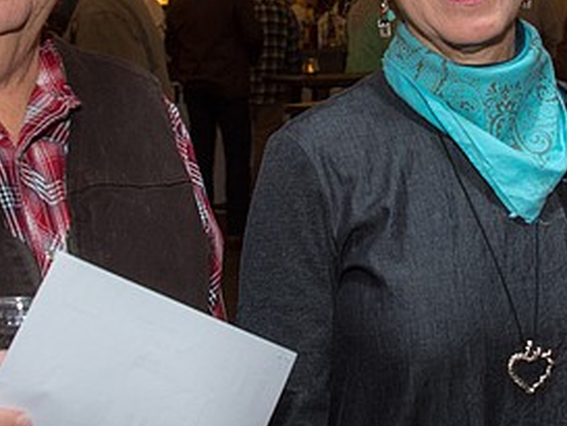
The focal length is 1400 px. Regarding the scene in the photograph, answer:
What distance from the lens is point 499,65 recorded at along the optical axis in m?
1.90

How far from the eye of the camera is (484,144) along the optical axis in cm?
183

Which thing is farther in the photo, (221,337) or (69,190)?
(69,190)

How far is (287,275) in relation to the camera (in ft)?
5.81

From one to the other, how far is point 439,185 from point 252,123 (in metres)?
8.33

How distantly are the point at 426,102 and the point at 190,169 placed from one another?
0.36 m

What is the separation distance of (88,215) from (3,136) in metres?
0.14

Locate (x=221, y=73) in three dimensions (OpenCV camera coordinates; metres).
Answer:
(-0.39, -0.88, 8.94)

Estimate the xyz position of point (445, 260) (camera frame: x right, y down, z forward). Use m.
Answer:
(0.21, 0.06, 1.79)

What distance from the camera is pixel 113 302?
1.45m

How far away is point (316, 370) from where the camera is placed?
1.79 metres

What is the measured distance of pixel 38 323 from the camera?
140 cm

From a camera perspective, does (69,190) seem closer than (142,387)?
No

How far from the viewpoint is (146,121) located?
1.98 metres

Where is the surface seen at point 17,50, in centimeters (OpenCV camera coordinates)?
(-34, -21, 183)

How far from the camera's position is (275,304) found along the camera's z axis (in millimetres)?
1775

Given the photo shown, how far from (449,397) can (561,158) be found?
0.36 metres

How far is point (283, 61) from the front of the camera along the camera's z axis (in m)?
9.92

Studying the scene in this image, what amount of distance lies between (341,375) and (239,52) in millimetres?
7293

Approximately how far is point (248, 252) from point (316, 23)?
34.9 ft
